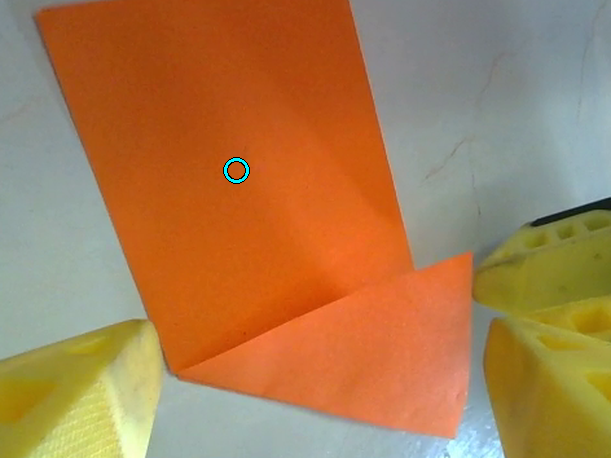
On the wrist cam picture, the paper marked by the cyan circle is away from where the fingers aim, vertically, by four millimetres up.
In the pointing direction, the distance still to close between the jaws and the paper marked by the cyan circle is sixty-two millimetres.
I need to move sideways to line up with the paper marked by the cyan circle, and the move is twenty-five millimetres left.
